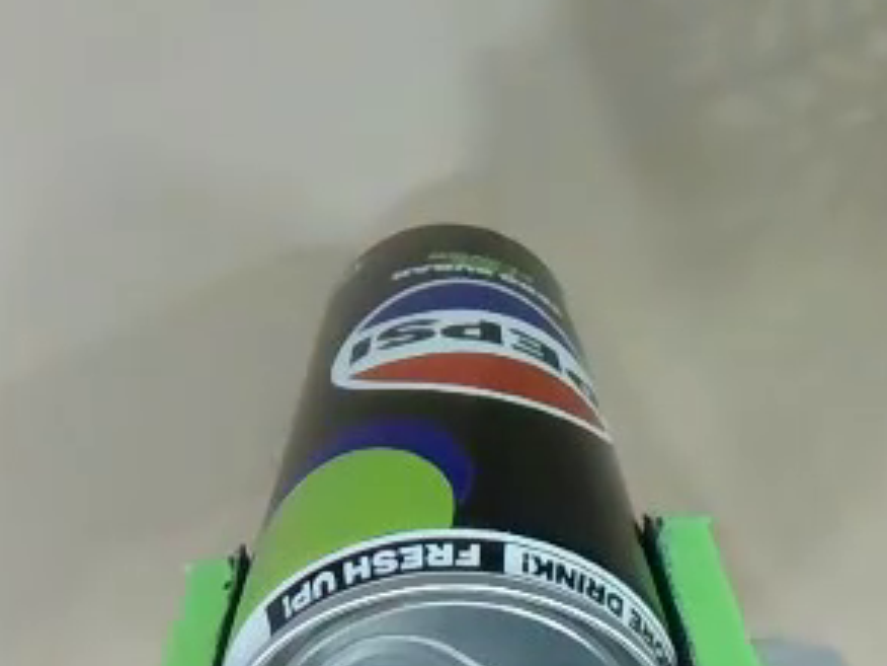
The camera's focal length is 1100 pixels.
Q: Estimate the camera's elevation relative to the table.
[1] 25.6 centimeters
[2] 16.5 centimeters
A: 1
